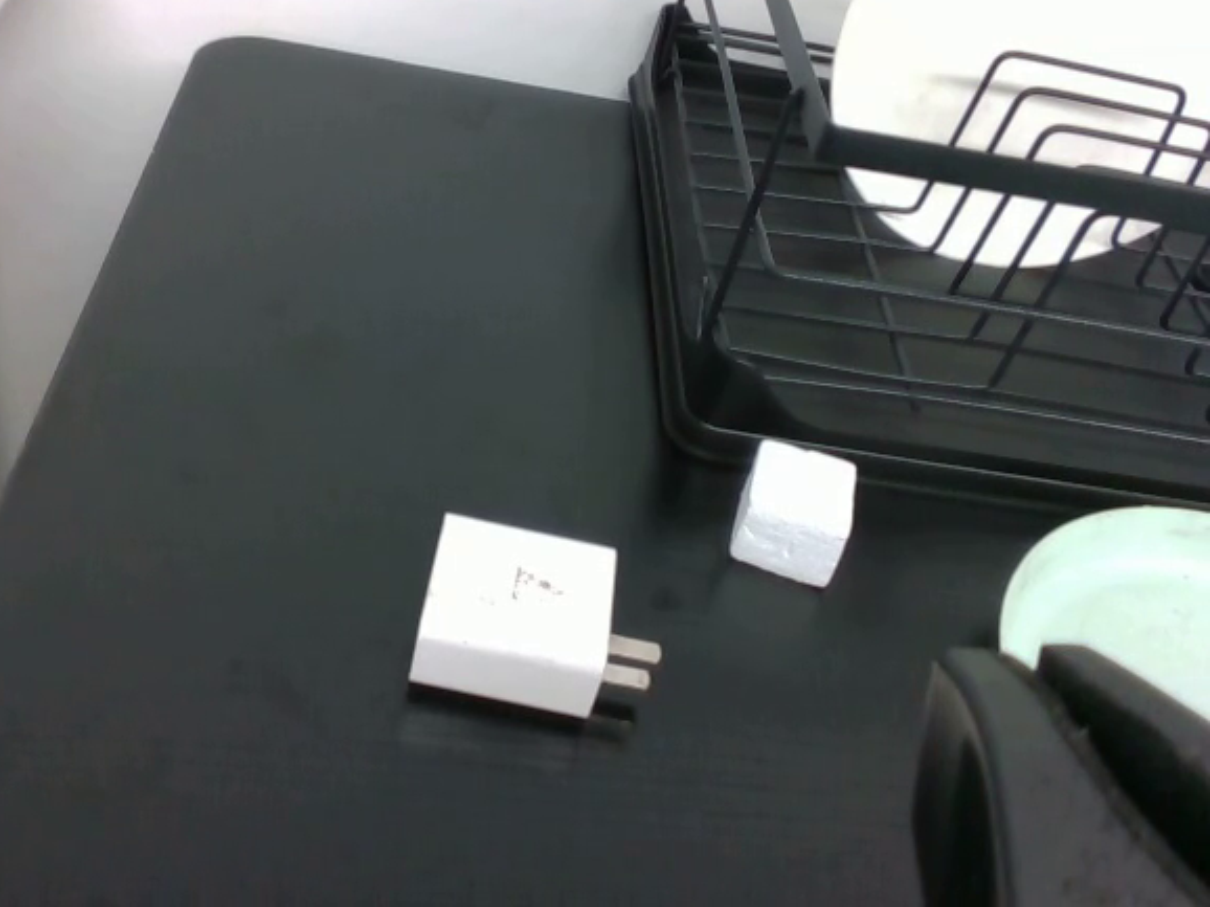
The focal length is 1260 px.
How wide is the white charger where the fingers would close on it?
5.0 centimetres
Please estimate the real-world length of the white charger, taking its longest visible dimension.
7.1 centimetres
